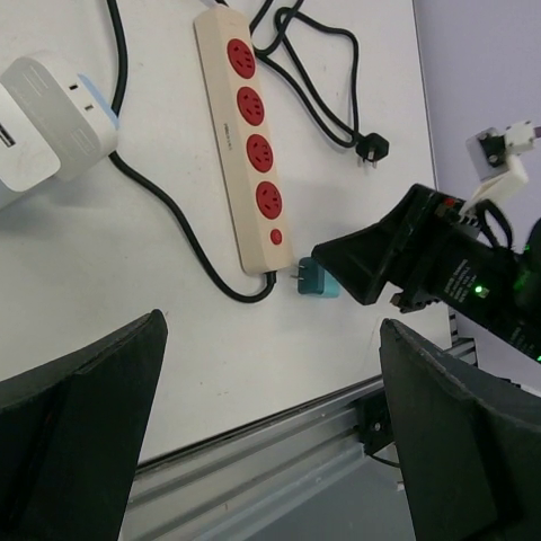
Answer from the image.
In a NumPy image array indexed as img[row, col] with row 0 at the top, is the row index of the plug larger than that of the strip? yes
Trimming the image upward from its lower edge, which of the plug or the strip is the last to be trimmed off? the strip
